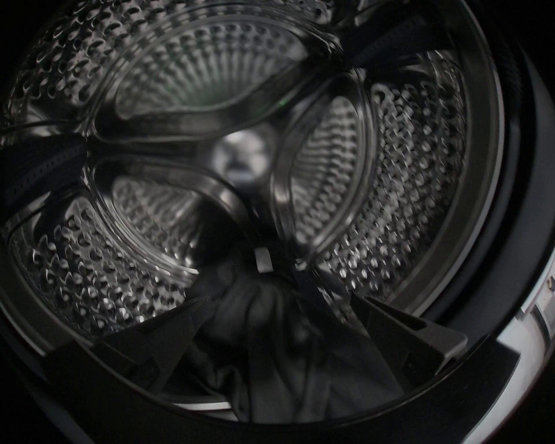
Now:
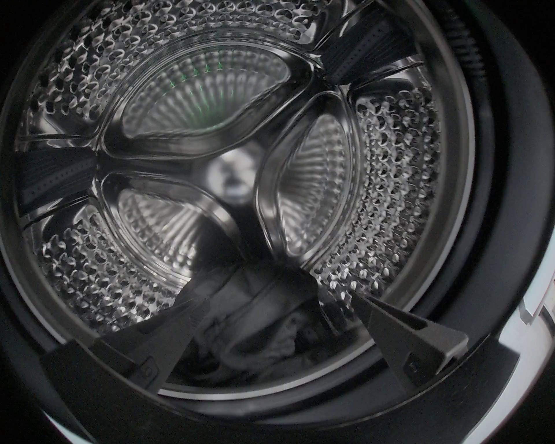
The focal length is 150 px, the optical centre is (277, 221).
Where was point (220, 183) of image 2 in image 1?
[227, 166]
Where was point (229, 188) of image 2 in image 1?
[238, 172]
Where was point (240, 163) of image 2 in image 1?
[250, 145]
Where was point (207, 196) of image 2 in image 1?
[213, 181]
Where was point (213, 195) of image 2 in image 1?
[220, 179]
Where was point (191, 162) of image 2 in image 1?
[194, 144]
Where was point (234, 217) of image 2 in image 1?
[244, 203]
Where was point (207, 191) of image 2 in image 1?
[213, 175]
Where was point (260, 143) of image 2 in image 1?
[273, 125]
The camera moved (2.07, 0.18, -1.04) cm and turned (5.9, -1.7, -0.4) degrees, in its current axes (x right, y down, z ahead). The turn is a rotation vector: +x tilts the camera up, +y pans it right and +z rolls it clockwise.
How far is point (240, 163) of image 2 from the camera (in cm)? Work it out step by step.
Same point in image 1: (250, 145)
Lens distortion: too large to triangulate
Depth ~ 19.5 cm
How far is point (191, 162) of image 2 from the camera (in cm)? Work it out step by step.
Same point in image 1: (194, 144)
Lens distortion: too large to triangulate
Depth ~ 18.3 cm
